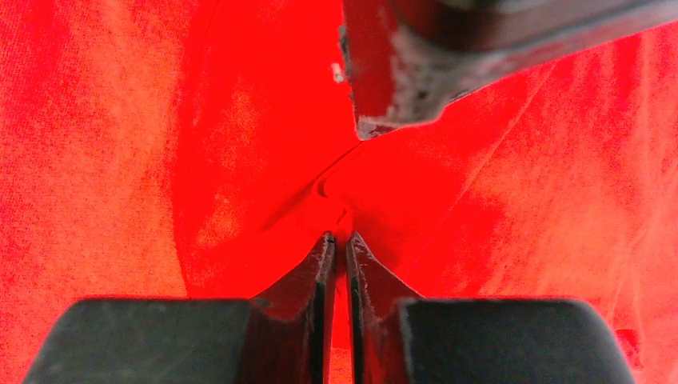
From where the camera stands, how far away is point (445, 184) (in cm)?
16.9

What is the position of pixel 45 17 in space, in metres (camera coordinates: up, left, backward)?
(0.056, 0.092, -0.107)

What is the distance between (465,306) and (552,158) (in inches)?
7.43

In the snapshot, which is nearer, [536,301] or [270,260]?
[536,301]

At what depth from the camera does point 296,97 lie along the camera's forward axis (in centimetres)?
13.7

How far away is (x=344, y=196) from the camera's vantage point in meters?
0.15

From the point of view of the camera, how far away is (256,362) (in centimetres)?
3.2

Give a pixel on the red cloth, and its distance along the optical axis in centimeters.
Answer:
(339, 200), 15.4 centimeters

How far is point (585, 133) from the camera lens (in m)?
0.19

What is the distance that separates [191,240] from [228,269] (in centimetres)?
2.0

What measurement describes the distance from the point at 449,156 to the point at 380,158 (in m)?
0.04

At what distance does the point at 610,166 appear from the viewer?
0.671 ft

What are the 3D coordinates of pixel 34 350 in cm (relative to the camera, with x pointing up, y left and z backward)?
(-5.9, 11.9, -13.2)

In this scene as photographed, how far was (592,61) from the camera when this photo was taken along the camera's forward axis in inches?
7.04

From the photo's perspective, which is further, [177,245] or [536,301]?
[177,245]

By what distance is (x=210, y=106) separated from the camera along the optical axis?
0.422ft

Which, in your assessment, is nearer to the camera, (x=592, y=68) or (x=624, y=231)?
(x=592, y=68)

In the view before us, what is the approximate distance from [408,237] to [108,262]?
0.421 ft
